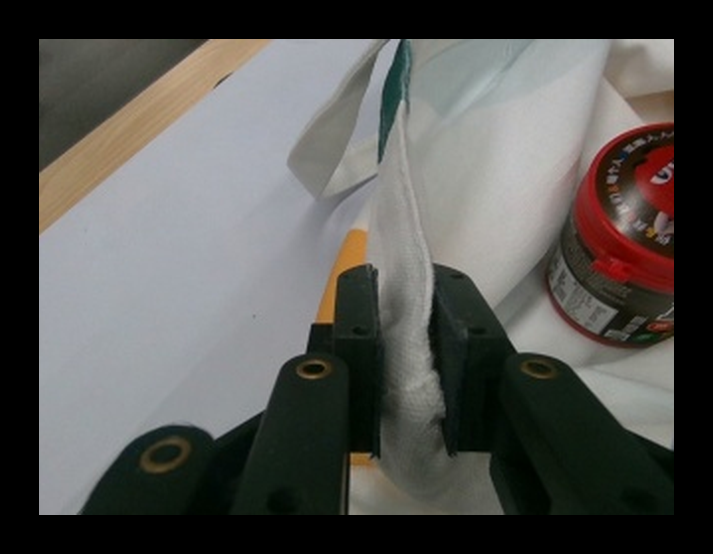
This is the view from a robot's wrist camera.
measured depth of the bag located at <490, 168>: 17.1 centimetres
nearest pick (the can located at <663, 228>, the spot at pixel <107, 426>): The can located at <663, 228>
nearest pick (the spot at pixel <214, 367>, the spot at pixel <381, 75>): The spot at pixel <214, 367>
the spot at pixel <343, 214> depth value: 25.9 centimetres
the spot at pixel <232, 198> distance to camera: 28.3 centimetres
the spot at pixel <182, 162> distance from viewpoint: 30.8 centimetres
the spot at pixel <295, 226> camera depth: 26.2 centimetres
